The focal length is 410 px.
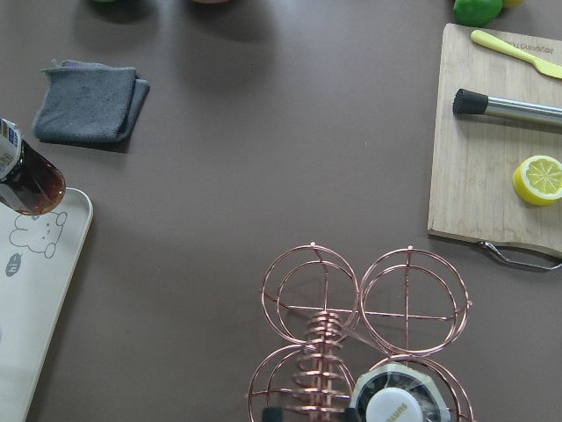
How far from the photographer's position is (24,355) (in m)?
0.451

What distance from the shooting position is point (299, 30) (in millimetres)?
618

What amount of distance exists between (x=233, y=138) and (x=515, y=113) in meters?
0.372

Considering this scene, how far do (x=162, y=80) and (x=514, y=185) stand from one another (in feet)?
1.619

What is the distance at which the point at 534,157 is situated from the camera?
1.652 feet

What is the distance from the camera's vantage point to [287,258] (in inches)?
19.35

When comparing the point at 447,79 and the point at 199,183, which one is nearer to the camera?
the point at 199,183

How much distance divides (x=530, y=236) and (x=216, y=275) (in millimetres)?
378

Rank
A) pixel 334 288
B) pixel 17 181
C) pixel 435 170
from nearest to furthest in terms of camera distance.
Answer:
pixel 17 181, pixel 334 288, pixel 435 170

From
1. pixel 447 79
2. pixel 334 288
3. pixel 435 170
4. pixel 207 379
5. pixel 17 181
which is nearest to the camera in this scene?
pixel 17 181

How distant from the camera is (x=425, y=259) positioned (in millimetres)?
490

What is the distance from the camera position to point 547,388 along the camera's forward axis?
0.438 m

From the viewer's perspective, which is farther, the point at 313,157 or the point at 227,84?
the point at 227,84

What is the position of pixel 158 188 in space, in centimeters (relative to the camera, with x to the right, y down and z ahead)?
(-15.8, -3.2, 52.5)

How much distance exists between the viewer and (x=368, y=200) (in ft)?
1.700

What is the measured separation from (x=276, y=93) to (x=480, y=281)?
36.1 centimetres

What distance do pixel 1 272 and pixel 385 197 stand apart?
1.565 feet

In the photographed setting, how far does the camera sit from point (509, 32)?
0.614 meters

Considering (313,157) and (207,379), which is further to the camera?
(313,157)

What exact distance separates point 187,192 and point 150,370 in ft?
0.700

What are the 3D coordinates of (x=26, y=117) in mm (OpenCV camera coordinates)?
(-354, -133, 565)

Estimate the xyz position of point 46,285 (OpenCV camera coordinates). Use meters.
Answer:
(-0.277, 0.084, 0.480)

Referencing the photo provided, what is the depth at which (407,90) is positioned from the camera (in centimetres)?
57.8
